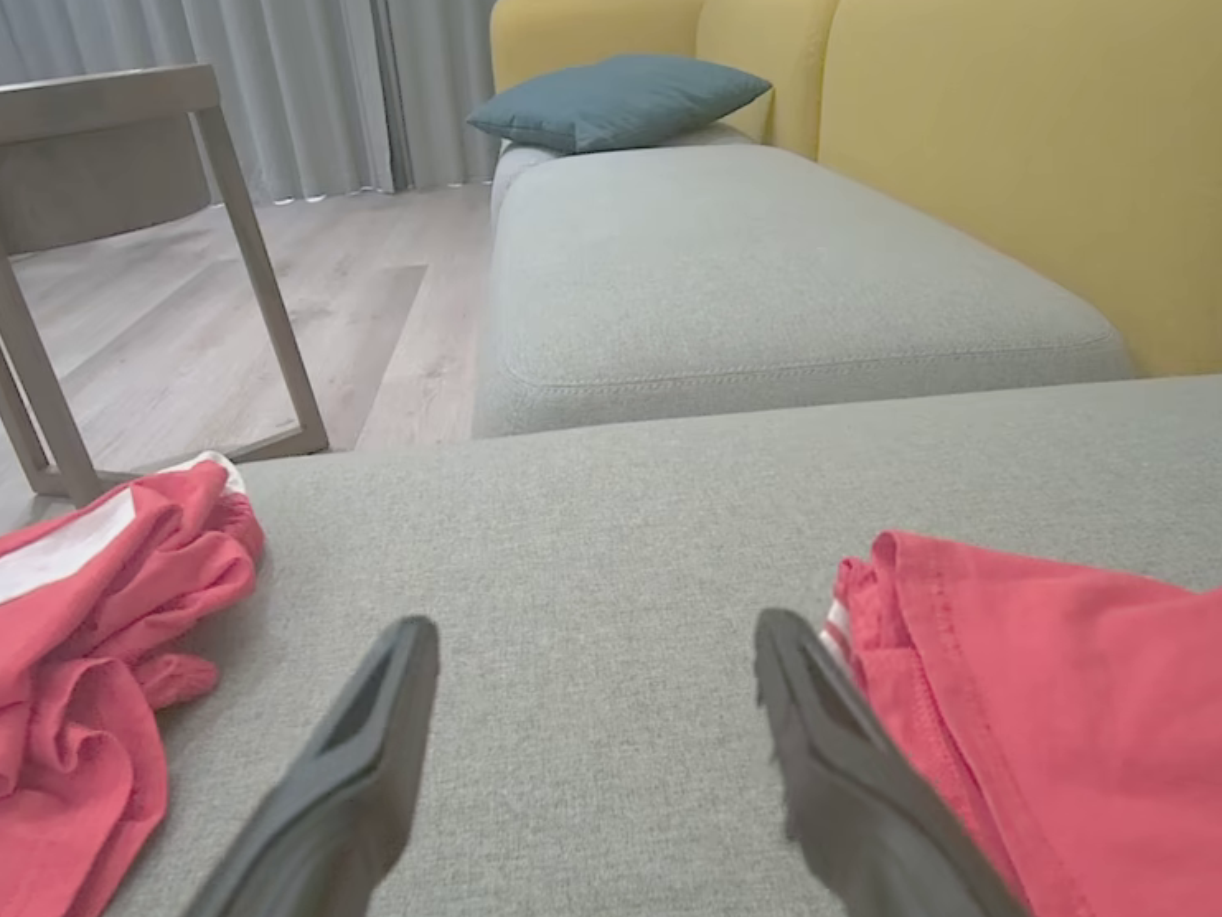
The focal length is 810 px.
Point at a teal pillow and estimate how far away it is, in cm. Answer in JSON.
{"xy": [625, 101], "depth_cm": 156.2}
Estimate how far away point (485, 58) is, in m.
3.271
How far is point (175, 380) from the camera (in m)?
1.692
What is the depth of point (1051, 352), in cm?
65.8
